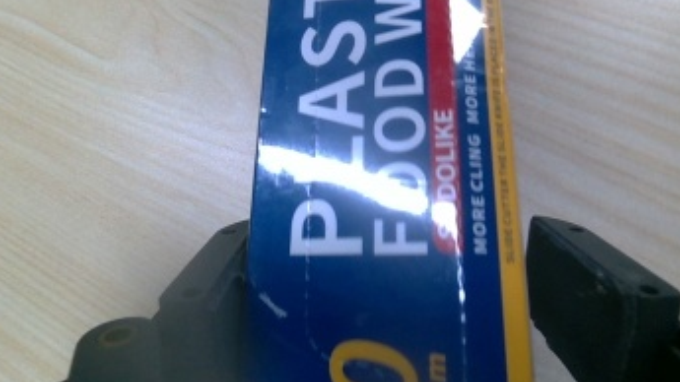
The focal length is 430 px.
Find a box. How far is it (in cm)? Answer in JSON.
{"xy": [385, 351], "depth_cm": 6.2}
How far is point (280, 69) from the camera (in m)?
0.079
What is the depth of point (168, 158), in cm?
14.5
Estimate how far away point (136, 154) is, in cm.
14.7
